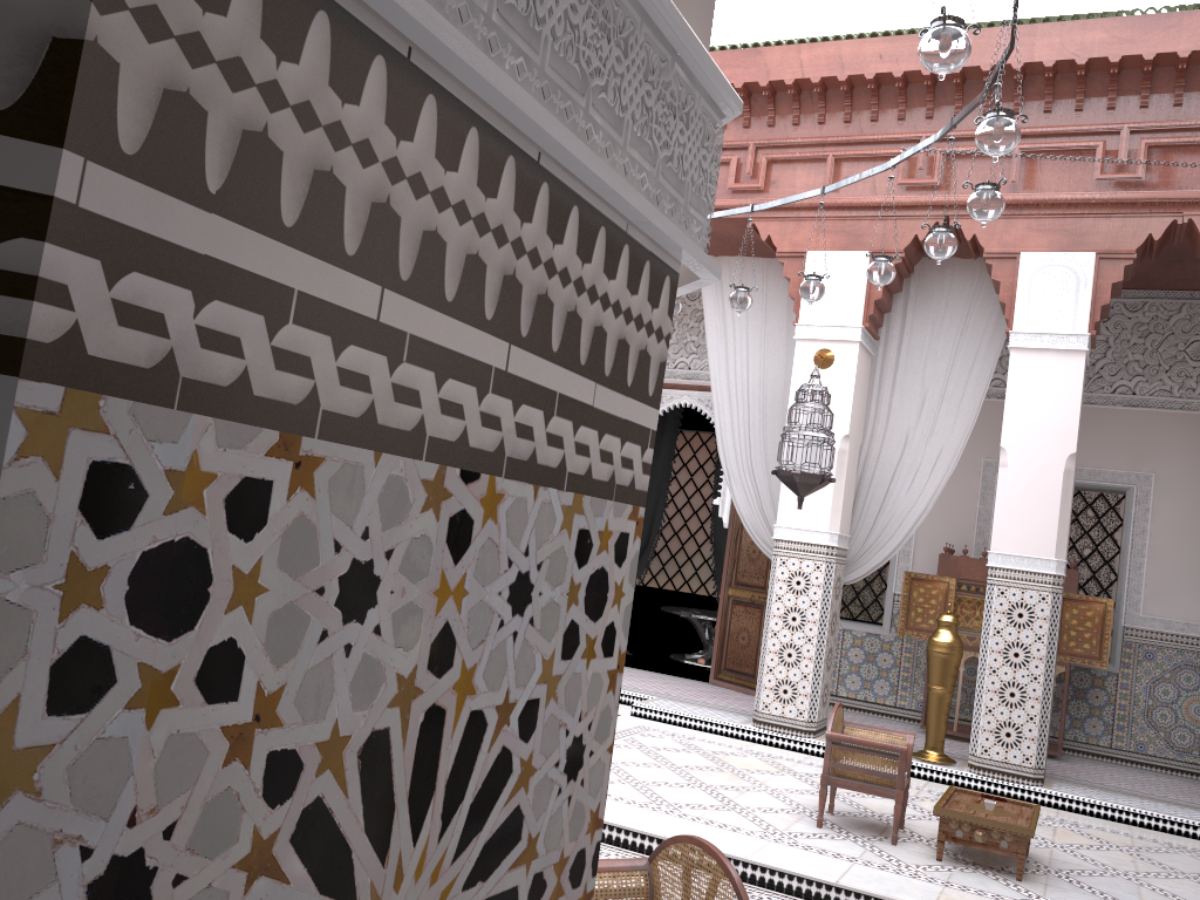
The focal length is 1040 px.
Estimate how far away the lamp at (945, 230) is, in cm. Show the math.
Edge pixels: (948, 133), (955, 252)
Physical size ≈ 29.4 cm
Size in the image = √((955 - 948)² + (252 - 133)²) = 119 px
Distance from the camera = focal length × physical size / size in the image = 1040 × 29.4 / 119 = 256.9 cm
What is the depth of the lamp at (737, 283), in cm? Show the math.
Edge pixels: (752, 210), (745, 311)
Physical size ≈ 33.3 cm
Size in the image = √((752 - 745)² + (311 - 210)²) = 101 px
Distance from the camera = focal length × physical size / size in the image = 1040 × 33.3 / 101 = 342.9 cm
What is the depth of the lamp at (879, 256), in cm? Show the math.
Edge pixels: (892, 168), (876, 287)
Physical size ≈ 32.9 cm
Size in the image = √((892 - 876)² + (287 - 168)²) = 120 px
Distance from the camera = focal length × physical size / size in the image = 1040 × 32.9 / 120 = 285.1 cm
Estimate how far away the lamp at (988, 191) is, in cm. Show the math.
Edge pixels: (1000, 72), (995, 219)
Physical size ≈ 32.0 cm
Size in the image = √((1000 - 995)² + (219 - 72)²) = 147 px
Distance from the camera = focal length × physical size / size in the image = 1040 × 32.0 / 147 = 226.4 cm
